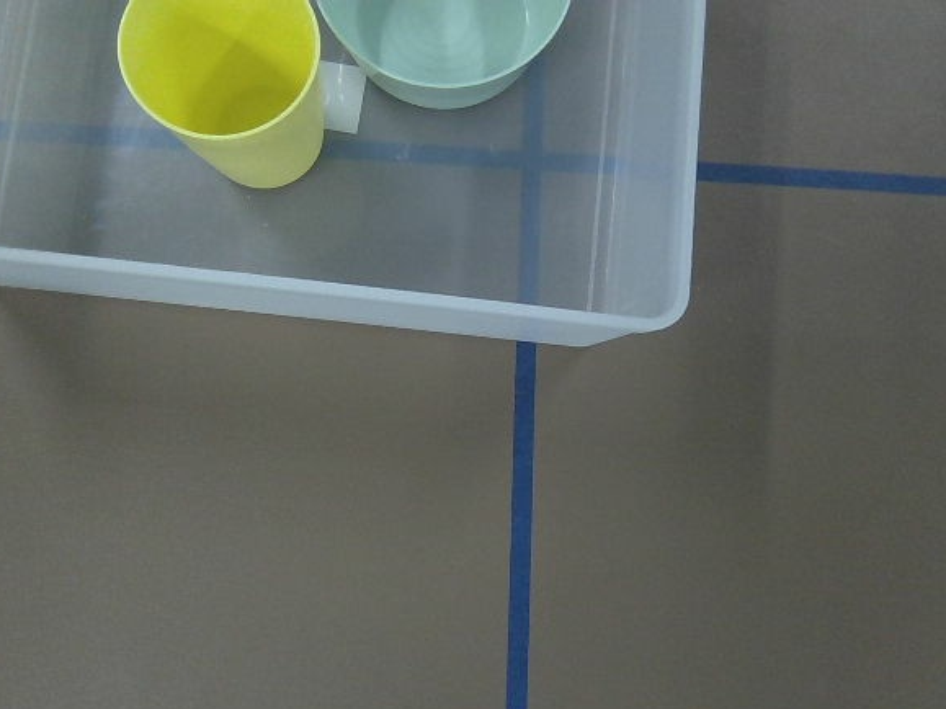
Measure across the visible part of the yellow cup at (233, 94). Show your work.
Actual size ~ 7.2 cm
Opposite edges: (131, 94), (322, 94)
Apparent size = 322 - 131 = 191 px
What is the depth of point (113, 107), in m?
0.36
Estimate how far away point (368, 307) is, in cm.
29.9
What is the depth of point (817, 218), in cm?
38.1
